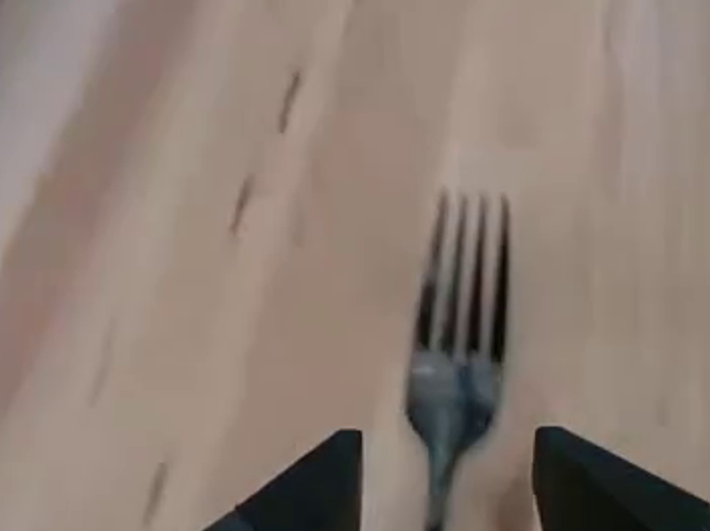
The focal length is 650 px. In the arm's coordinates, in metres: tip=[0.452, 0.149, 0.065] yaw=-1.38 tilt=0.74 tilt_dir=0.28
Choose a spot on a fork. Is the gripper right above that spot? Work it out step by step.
Fork: pixel (457, 355)
Where the gripper would land: (455, 513)
Error right in the image ≈ 0.002 m
Error up in the image ≈ 0.043 m
Image right, in the arm's axes = (cos(yaw), sin(yaw)) = (cos(-1.38), sin(-1.38)) = (0.190, -0.982)
Image up, in the arm's axes = (-sin(yaw), cos(yaw)) = (0.982, 0.190)
Move = error right · image right + error up · image up = 0.002 · (0.190, -0.982) + 0.043 · (0.982, 0.190) = (0.043, 0.006) m
New position = tip + move = (0.452, 0.149) + (0.043, 0.006) = (0.495, 0.155) m
Distance to move = √(0.043² + 0.006²) = 0.043 m
Lined up (within 0.02 m)? 0.043 ≥ 0.02, so no
